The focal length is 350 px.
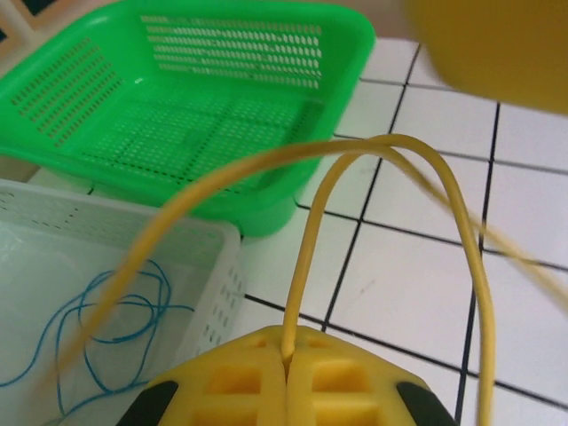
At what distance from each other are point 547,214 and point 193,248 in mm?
297

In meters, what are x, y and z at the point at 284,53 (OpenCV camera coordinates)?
(0.002, -0.185, 0.401)

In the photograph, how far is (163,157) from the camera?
0.408 meters

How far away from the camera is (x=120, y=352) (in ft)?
0.934

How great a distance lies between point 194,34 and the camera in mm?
431

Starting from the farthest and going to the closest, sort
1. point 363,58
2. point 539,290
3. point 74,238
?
1. point 74,238
2. point 363,58
3. point 539,290

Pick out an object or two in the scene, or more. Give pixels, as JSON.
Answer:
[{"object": "yellow cable", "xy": [390, 142]}]

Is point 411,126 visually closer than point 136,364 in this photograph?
No

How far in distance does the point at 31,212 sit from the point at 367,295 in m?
0.325

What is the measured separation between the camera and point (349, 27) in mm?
338

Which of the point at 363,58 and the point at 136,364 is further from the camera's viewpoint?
the point at 363,58

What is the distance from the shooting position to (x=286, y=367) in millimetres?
71

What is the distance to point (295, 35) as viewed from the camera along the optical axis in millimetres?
381

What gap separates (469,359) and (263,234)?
187 millimetres

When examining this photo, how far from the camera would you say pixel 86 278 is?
33.0cm

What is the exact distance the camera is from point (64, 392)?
27.4 cm

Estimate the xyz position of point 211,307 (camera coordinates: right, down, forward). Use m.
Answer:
(-0.043, 0.056, 0.213)

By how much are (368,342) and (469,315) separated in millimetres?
78
